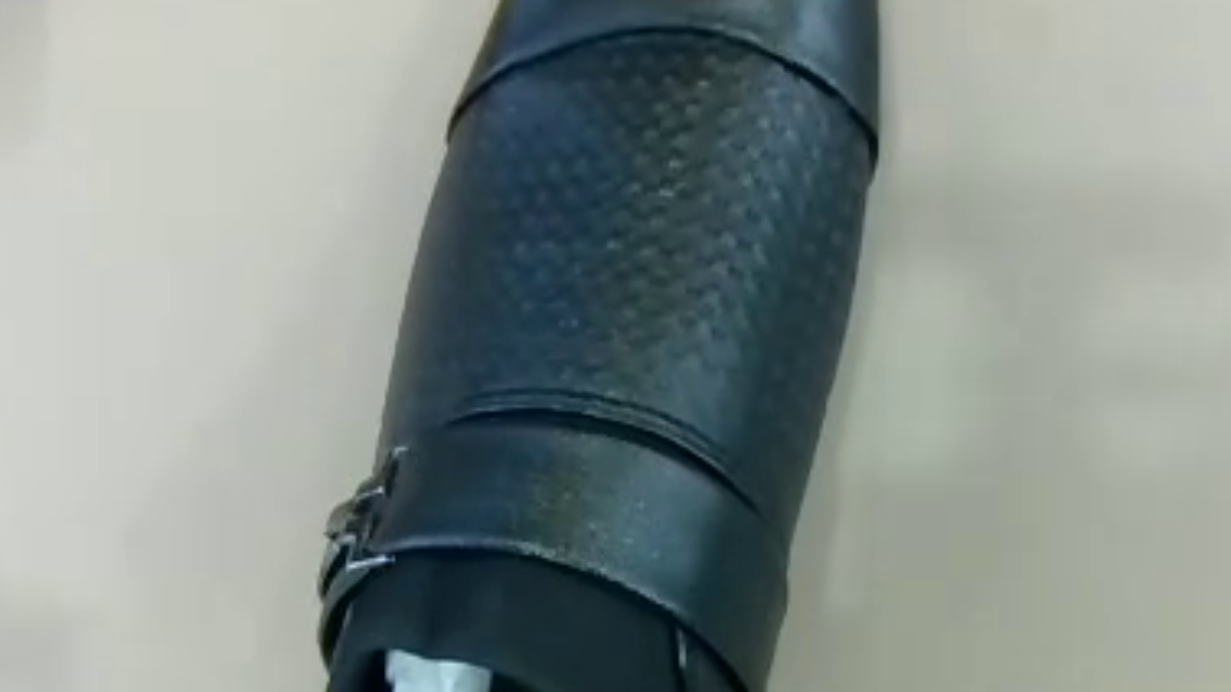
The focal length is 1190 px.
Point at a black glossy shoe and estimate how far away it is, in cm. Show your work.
Pixel: (631, 279)
Edge pixels: (385, 436), (793, 524)
Span in the image = sqrt((793 - 385)**2 + (524 - 436)**2) = 417 px
Actual span ~ 7.0 cm
Distance = focal length * actual span / span in the image = 1190 * 7.0 / 417 = 20.0 cm
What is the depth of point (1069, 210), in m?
0.24
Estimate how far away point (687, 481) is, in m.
0.18
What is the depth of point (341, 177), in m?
0.25
